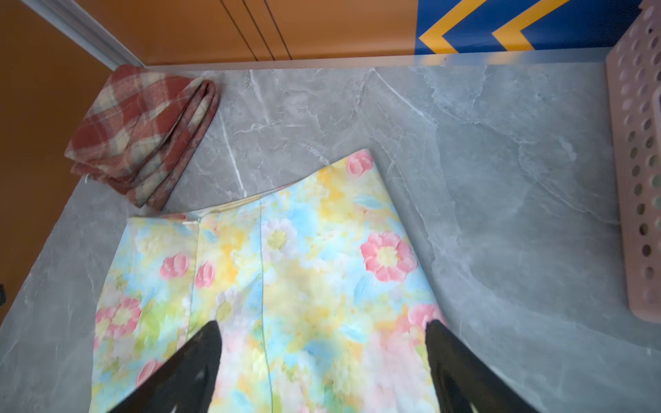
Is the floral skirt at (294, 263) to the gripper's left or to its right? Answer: left
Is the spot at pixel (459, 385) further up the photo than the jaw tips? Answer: no
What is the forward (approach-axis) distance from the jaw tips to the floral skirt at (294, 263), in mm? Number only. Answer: 148
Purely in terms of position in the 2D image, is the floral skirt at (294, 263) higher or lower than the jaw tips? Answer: higher
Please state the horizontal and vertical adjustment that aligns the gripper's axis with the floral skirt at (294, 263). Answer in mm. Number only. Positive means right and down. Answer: (-30, 95)
